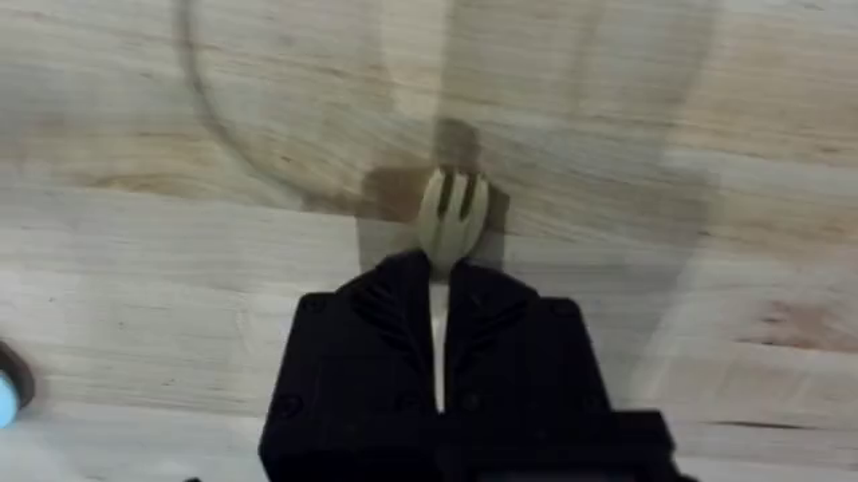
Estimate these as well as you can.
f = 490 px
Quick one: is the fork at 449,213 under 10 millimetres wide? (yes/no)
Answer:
No
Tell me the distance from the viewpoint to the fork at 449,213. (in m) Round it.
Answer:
0.20 metres
